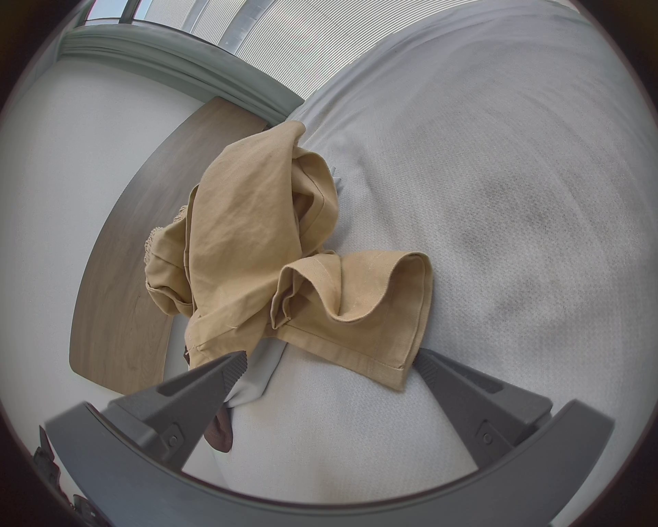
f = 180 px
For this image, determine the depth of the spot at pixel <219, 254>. The spot at pixel <219, 254> is at a depth of 102 mm.
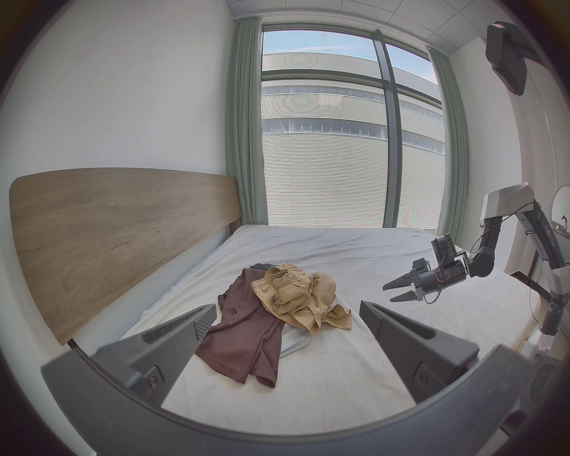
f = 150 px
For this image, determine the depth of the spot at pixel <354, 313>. The spot at pixel <354, 313> is at a depth of 444 mm.
